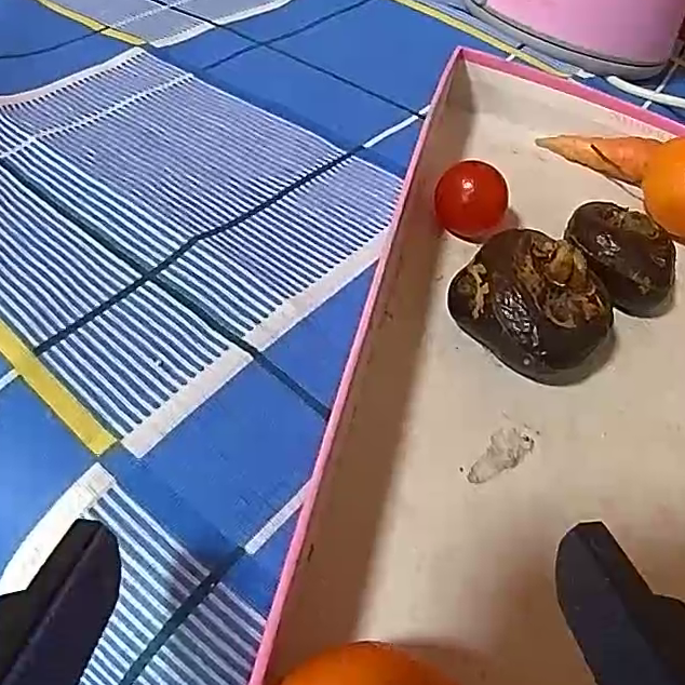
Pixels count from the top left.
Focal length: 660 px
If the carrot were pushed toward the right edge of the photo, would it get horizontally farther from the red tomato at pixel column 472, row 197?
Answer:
Yes
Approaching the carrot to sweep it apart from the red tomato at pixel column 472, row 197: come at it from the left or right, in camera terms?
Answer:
Left
